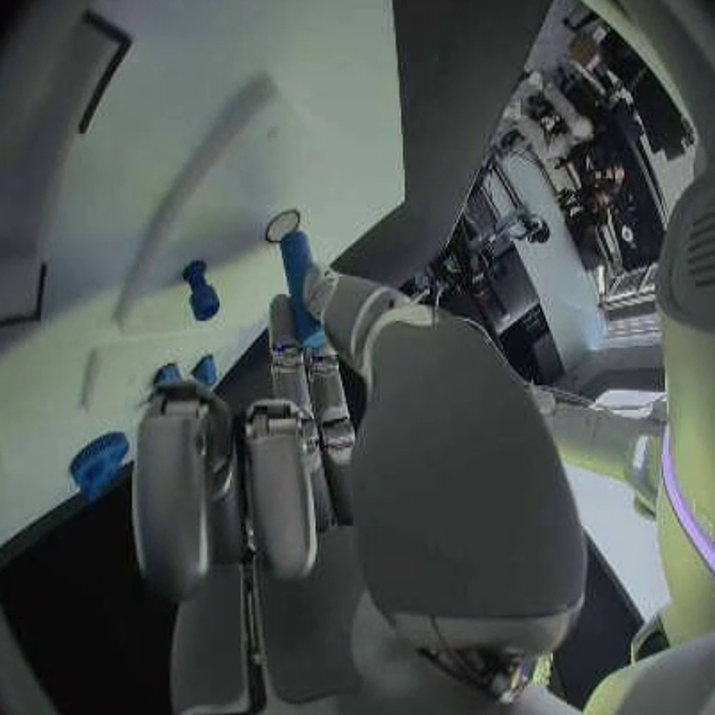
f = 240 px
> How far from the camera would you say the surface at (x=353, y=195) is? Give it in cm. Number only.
15.2
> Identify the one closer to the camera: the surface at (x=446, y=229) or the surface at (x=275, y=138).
surface at (x=275, y=138)
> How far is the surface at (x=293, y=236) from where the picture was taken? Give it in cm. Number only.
13.2
